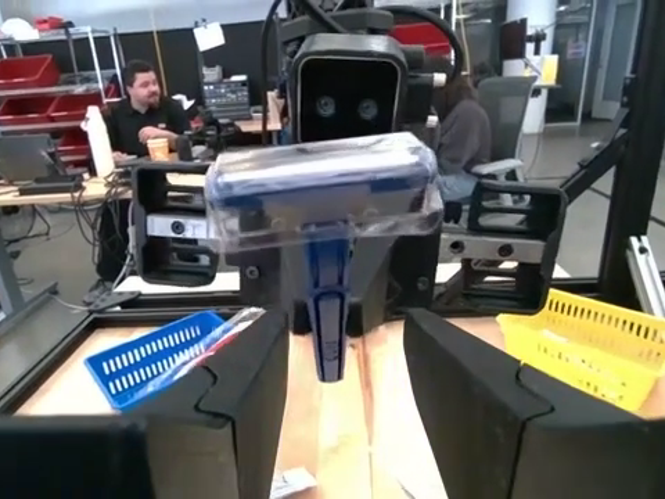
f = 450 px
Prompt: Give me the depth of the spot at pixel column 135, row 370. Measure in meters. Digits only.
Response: 0.499

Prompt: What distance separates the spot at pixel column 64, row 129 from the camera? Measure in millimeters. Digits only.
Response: 3600

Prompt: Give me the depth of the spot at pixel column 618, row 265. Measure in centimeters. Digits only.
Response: 59.0

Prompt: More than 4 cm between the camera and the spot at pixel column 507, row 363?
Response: yes

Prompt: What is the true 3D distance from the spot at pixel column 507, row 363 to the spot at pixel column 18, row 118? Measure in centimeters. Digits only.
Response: 483.9

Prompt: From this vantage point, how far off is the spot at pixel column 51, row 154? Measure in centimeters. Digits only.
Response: 207.1

